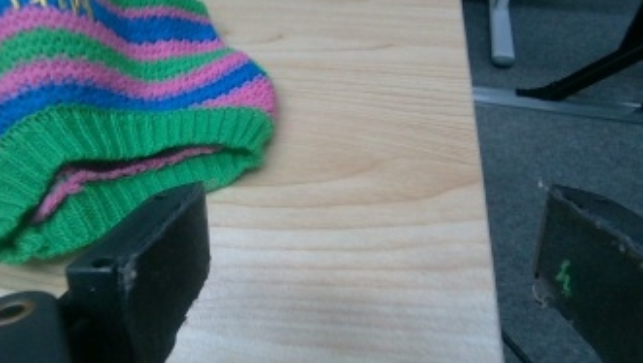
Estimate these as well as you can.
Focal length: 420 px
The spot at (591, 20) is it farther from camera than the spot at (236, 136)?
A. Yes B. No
A.

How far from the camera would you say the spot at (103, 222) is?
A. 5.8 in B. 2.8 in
A.

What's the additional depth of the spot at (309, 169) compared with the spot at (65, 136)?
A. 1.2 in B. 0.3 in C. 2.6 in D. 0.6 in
A.

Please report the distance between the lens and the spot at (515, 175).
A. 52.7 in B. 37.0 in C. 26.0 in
B.

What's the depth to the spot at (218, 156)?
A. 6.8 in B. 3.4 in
A.

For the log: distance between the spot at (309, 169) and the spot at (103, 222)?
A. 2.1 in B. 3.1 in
B.

